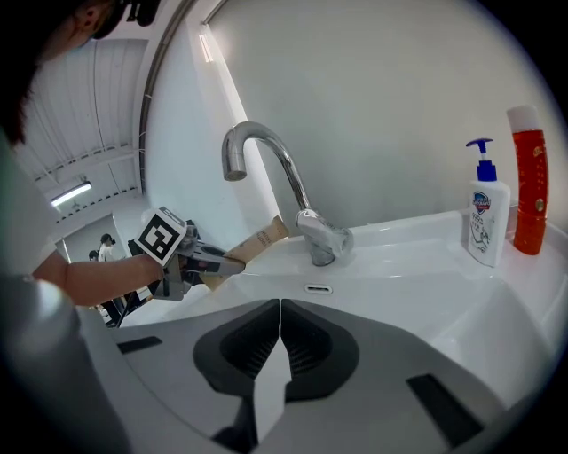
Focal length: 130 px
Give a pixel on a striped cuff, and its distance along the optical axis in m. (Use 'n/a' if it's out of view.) n/a
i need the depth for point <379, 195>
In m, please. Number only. 0.321
